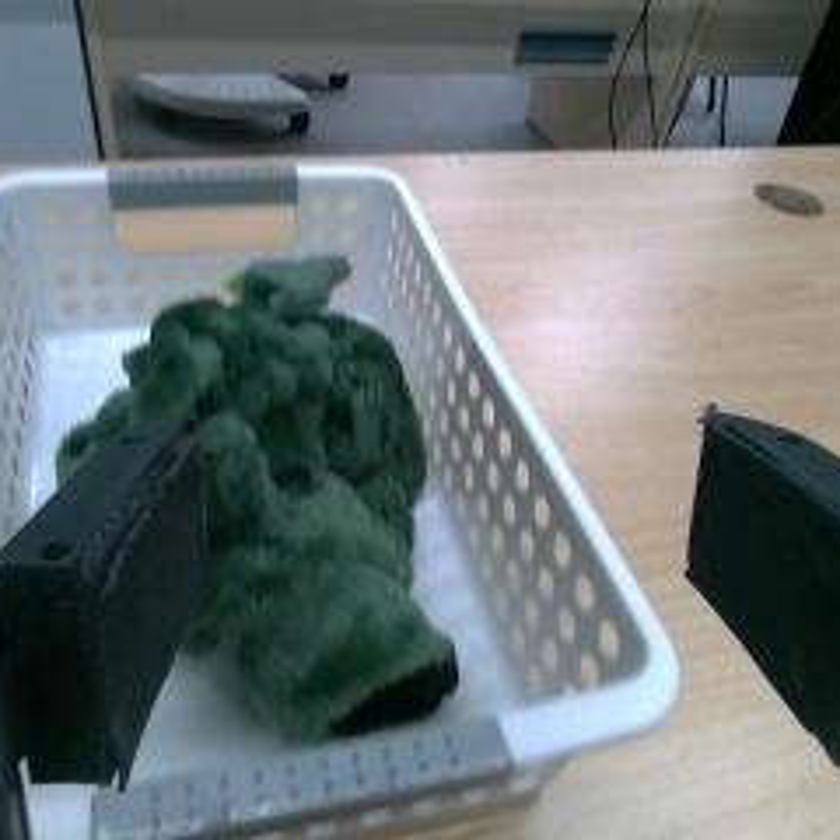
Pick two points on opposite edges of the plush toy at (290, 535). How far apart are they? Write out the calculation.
Actual size ≈ 13.7 cm
Opposite edges: (173, 310), (388, 722)
Size in the image = √((388 − 173)² + (722 − 310)²) = 465 px
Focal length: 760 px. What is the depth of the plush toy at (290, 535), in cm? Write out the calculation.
Distance from the camera = focal length × actual size / size in the image = 760 × 13.7 / 465 = 22.4 cm
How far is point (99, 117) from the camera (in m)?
1.329
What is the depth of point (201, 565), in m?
0.098
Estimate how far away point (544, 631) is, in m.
0.222
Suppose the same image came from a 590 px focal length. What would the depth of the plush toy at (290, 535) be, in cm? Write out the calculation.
Distance from the camera = focal length × actual size / size in the image = 590 × 13.7 / 465 = 17.4 cm
